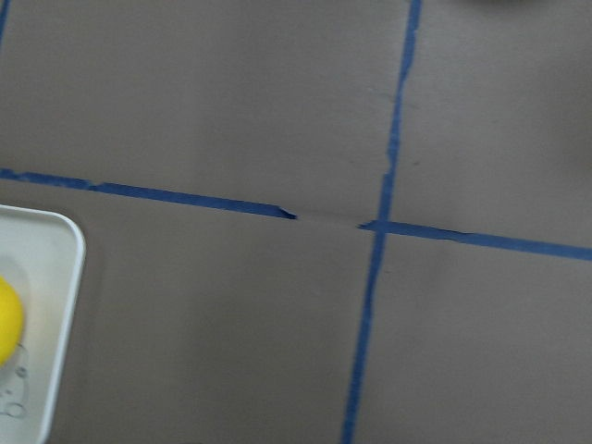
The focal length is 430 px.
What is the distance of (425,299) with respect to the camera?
0.36 meters

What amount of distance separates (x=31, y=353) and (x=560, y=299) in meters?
0.46

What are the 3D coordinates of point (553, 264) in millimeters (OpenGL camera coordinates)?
(211, -36, -351)

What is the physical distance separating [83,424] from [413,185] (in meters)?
0.35

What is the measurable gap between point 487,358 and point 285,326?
0.549 ft

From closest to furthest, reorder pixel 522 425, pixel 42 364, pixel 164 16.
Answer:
pixel 522 425, pixel 42 364, pixel 164 16

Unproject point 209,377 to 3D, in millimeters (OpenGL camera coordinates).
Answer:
(-75, -135, -367)

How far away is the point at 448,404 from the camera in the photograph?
348 mm

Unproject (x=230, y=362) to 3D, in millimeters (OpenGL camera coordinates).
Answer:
(-57, -121, -367)

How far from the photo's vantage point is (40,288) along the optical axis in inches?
15.14

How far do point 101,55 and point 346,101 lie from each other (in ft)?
0.77

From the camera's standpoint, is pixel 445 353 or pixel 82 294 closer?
pixel 445 353

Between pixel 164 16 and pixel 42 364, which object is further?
pixel 164 16

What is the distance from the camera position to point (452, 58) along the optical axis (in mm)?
374

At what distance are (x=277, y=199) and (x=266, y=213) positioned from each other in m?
0.01

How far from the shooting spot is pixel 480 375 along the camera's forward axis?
13.71 inches

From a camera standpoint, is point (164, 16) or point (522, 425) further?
point (164, 16)

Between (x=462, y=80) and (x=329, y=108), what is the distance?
11.8 cm

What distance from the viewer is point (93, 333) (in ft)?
1.24

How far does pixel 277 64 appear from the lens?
15.27 inches

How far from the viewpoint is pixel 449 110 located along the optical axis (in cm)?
37.0

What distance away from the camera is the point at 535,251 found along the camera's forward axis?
35.4cm

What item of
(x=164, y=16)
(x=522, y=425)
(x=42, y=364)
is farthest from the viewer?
(x=164, y=16)
